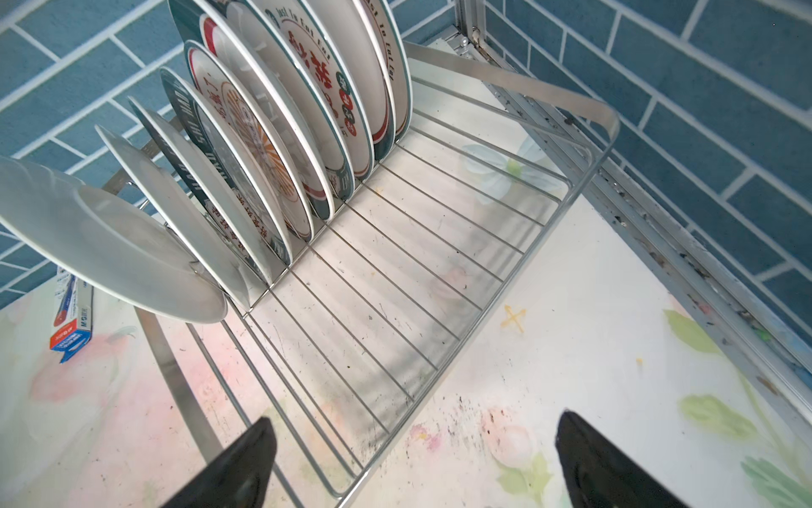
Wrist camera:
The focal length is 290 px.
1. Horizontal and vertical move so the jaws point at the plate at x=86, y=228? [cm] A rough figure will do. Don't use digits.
Left twenty-three centimetres; up two centimetres
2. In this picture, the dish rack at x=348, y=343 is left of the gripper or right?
Left
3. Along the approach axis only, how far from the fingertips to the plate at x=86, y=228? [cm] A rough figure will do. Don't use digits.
Thirteen centimetres
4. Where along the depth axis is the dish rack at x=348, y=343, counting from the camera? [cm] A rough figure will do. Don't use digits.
Twenty-nine centimetres
